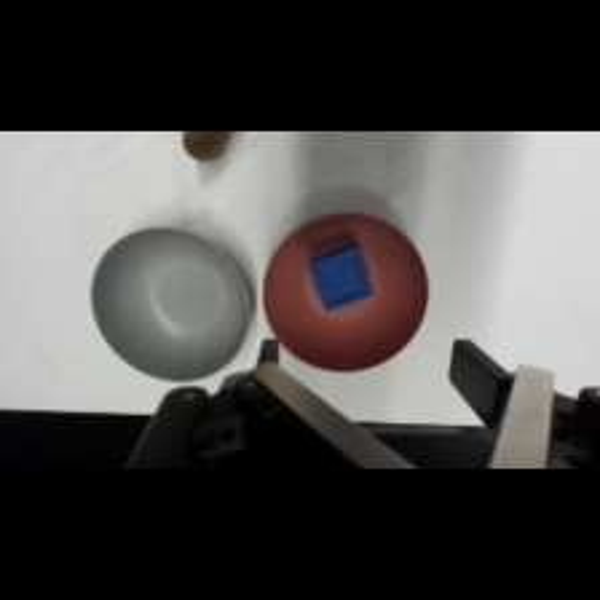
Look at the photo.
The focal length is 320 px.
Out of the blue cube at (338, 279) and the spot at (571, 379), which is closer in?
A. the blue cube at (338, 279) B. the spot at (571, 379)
A. the blue cube at (338, 279)
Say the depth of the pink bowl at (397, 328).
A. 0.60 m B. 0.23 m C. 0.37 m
C. 0.37 m
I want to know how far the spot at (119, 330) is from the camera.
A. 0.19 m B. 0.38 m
B. 0.38 m
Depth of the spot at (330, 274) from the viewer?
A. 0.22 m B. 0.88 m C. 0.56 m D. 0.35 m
D. 0.35 m
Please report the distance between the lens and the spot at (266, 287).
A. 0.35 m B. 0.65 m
A. 0.35 m
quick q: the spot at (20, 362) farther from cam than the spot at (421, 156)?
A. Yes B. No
A. Yes
